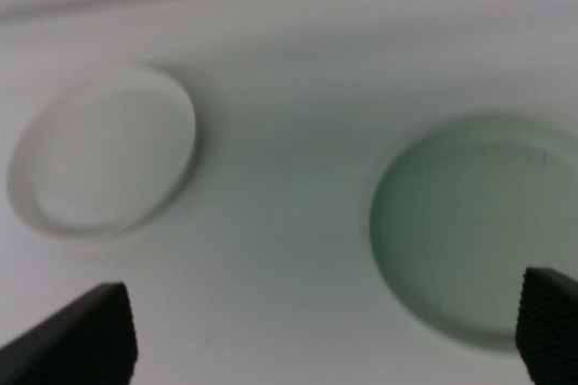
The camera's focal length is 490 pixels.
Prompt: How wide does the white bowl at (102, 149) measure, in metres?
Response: 0.189 m

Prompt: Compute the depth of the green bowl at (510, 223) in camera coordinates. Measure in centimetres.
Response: 37.1 cm

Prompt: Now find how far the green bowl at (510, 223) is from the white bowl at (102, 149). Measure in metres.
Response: 0.370 m

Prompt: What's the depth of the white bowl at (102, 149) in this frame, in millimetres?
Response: 473 mm

